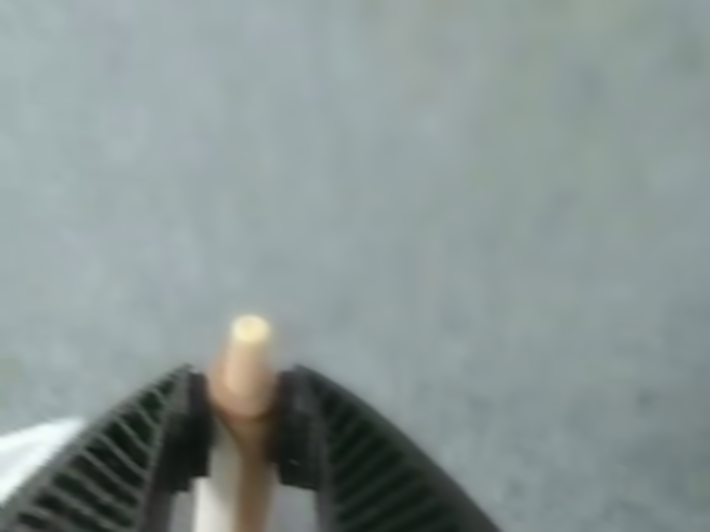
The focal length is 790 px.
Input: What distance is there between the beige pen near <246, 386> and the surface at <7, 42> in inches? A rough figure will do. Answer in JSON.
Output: {"answer_in": 12}
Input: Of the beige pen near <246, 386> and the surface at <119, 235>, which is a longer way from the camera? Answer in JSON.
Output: {"answer": "surface at <119, 235>"}
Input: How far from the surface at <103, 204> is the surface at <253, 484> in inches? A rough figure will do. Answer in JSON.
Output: {"answer_in": 9}
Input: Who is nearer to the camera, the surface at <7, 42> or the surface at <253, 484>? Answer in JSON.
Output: {"answer": "surface at <253, 484>"}
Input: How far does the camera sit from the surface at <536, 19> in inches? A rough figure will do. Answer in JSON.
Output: {"answer_in": 14}
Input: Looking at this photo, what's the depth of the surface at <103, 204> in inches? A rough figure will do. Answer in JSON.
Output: {"answer_in": 13}
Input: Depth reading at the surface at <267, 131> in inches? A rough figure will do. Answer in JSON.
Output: {"answer_in": 13}
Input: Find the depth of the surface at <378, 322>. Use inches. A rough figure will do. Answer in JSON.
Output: {"answer_in": 12}
